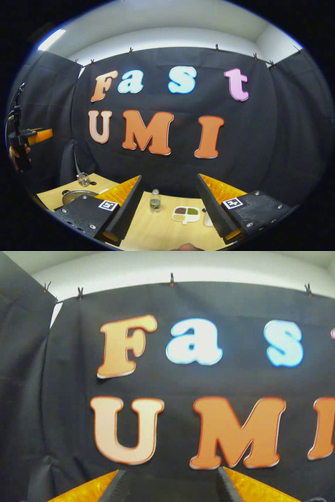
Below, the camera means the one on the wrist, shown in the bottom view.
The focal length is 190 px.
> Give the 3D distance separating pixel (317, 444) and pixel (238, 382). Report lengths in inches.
19.0 in
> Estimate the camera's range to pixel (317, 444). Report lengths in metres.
0.550 m
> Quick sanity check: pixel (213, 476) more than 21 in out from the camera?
yes
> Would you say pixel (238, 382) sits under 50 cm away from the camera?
no
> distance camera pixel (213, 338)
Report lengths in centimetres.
79.6 cm
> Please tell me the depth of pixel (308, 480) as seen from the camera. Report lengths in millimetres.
551 mm
